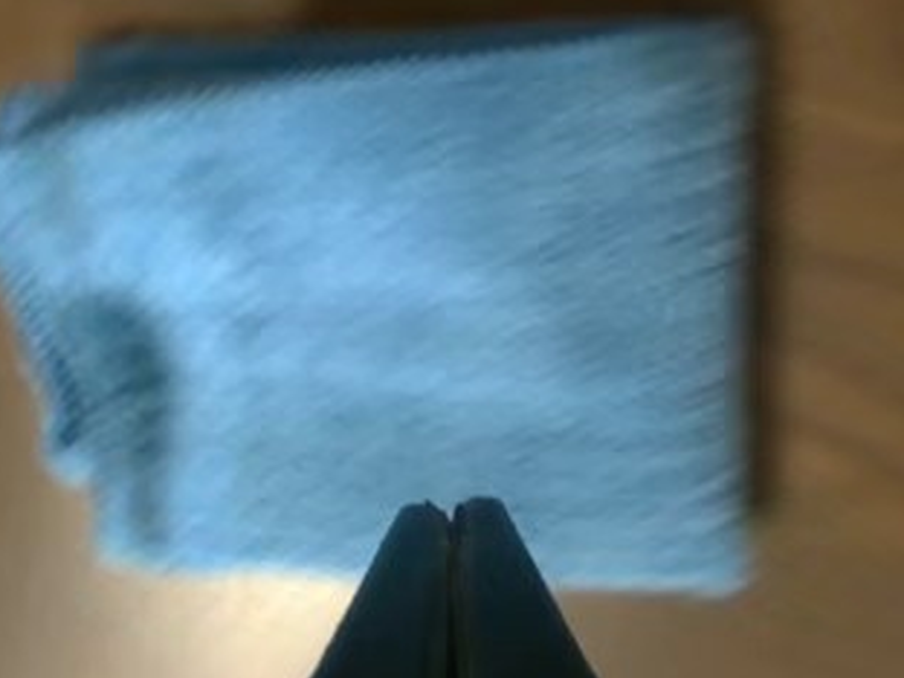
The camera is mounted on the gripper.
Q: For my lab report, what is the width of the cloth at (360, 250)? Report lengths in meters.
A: roughly 0.157 m
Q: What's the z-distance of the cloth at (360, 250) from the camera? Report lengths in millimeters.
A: roughly 188 mm
